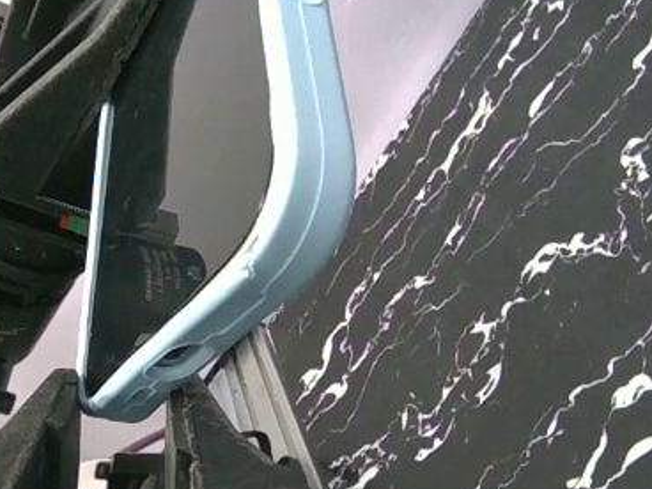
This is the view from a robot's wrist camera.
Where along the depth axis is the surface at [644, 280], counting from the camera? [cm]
40.7
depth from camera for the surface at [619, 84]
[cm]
48.8
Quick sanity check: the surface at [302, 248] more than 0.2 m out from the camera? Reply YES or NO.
NO
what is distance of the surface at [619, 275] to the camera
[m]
0.420
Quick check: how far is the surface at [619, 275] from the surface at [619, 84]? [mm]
128
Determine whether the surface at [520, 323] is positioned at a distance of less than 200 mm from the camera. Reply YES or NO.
NO
